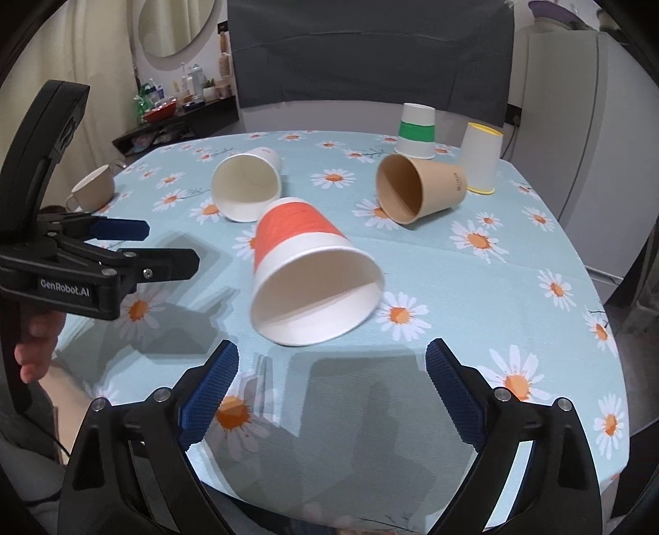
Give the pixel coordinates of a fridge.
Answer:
[576, 144]

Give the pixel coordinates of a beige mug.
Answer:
(94, 191)

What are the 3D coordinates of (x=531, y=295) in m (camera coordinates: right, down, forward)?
(0.186, 0.019, 0.176)

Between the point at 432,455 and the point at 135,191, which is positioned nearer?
the point at 432,455

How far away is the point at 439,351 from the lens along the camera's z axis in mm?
98

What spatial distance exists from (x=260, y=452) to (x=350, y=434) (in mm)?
51

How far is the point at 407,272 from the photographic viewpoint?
0.658 feet

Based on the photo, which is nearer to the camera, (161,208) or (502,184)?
(161,208)

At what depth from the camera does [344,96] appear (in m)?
0.830

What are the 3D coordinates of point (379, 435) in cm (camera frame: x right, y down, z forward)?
(2.8, 8.9, 11.7)

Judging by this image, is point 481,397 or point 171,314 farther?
point 171,314

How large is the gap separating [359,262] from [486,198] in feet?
0.915

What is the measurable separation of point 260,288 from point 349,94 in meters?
1.009

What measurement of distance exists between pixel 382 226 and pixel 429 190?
0.060 meters

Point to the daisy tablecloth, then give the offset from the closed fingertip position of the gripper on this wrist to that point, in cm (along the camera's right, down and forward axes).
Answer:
(515,289), offset (16.6, -2.3, 5.3)

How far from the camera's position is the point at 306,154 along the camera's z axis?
38.8 cm

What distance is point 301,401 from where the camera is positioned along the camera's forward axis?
133 mm

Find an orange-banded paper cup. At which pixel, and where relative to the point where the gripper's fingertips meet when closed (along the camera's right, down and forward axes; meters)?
[305, 268], offset (-0.012, -0.039, -0.006)

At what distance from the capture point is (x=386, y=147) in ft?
1.364

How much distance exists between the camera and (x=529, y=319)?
0.159m

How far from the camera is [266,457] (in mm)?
109
